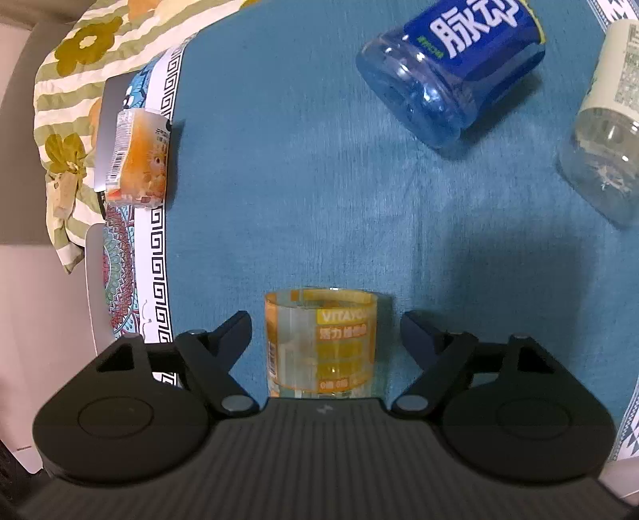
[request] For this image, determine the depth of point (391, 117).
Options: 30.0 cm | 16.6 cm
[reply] 16.6 cm
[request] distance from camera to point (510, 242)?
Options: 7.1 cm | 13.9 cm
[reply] 13.9 cm
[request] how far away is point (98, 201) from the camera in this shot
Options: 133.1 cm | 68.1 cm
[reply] 68.1 cm
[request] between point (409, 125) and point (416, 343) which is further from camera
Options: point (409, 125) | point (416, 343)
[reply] point (409, 125)
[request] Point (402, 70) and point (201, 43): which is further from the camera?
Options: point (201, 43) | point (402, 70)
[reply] point (201, 43)
